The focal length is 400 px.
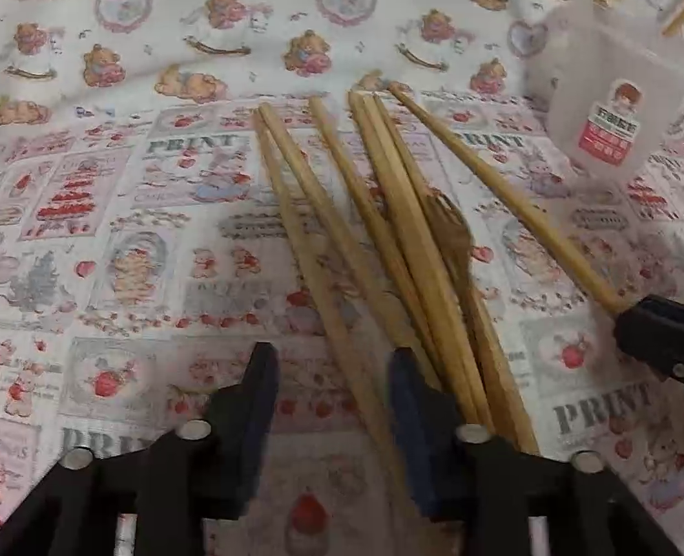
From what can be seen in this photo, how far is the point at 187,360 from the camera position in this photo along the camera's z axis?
130 millimetres

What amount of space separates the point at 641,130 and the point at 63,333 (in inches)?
12.25

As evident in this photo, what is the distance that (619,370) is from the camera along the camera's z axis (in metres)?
0.132

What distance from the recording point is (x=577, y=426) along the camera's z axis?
11.9cm

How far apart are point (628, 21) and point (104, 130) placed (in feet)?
1.041

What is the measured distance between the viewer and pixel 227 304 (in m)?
0.145

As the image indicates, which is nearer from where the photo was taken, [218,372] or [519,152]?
[218,372]

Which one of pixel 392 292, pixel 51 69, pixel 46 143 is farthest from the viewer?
pixel 46 143

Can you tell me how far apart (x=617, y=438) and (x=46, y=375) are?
8.63 inches

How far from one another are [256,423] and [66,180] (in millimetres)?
193

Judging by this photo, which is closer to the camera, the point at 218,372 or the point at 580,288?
the point at 218,372

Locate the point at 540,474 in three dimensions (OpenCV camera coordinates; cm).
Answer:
(4.1, 4.1, 6.8)

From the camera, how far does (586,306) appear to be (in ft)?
0.494

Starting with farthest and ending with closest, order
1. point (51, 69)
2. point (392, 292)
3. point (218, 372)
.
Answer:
point (51, 69) > point (392, 292) > point (218, 372)

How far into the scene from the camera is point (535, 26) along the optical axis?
21.2cm

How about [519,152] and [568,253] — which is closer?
[568,253]

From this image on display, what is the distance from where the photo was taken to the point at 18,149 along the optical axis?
20.5 centimetres

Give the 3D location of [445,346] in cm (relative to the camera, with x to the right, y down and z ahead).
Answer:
(3.6, 2.4, 13.3)

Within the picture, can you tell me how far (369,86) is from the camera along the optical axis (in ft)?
0.799

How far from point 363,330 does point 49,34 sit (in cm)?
24.9

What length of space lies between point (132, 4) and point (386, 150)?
0.171 m

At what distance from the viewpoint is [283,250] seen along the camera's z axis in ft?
0.529

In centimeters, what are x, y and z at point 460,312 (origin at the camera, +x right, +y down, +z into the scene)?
(4.3, 1.3, 14.1)
